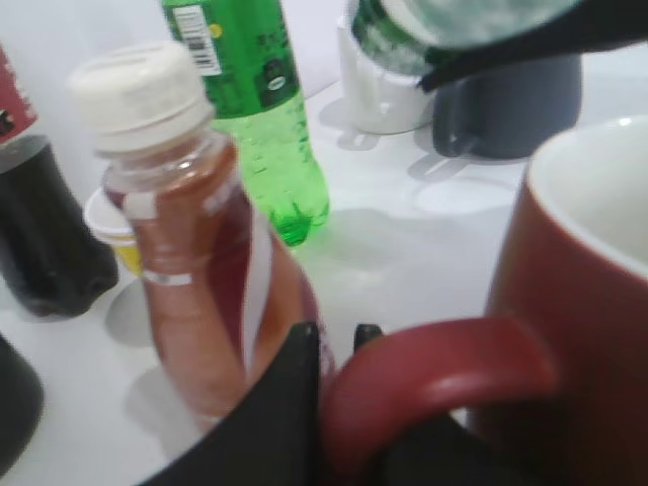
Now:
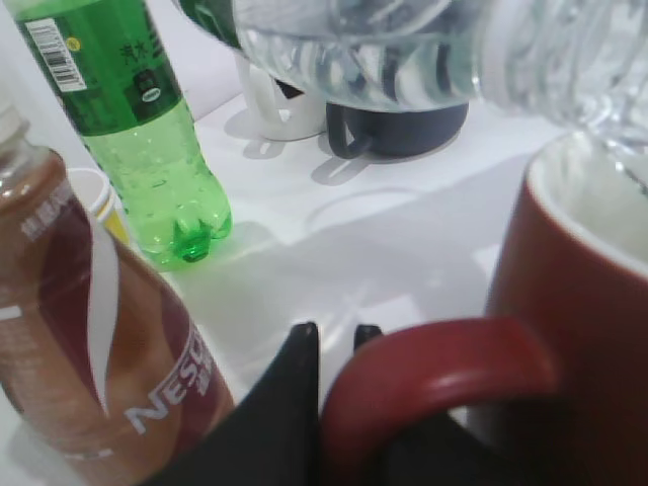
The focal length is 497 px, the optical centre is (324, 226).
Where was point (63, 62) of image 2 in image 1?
[202, 47]
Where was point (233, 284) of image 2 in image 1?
[331, 271]
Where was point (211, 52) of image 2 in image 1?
[311, 40]
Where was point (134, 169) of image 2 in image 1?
[250, 153]
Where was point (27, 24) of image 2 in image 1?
[174, 10]
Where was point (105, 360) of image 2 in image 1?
[253, 333]
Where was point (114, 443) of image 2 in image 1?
hidden
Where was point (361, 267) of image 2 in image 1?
[462, 269]
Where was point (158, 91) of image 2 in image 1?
[283, 80]
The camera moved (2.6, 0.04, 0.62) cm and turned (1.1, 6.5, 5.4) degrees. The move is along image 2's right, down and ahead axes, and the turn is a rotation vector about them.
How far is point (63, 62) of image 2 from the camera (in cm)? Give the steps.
In image 1: (202, 47)
Lens distortion: small
With the camera's turn undone = (202, 47) rotated by (-1.1, -6.5, -5.4) degrees = (125, 67)
Disparity in x = 125 - 63 = 62 px
Pixels from centre = 125 - 324 = -199 px
Depth = (focal length × move right - pixels from centre × move ahead) / disparity = (497 × 2.6 - (-199) × 0.62) / 62 = (1292.2 - (-123.38)) / 62 = 1415.58 / 62 = 22.8 cm
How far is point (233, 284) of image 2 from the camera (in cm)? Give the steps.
In image 1: (331, 271)
Lens distortion: small
With the camera's turn undone = (331, 271) rotated by (-1.1, -6.5, -5.4) degrees = (279, 283)
Disparity in x = 279 - 233 = 46 px
Pixels from centre = 279 - 324 = -45 px
Depth = (focal length × move right - pixels from centre × move ahead) / disparity = (497 × 2.6 - (-45) × 0.62) / 46 = (1292.2 - (-27.9)) / 46 = 1320.1 / 46 = 28.7 cm
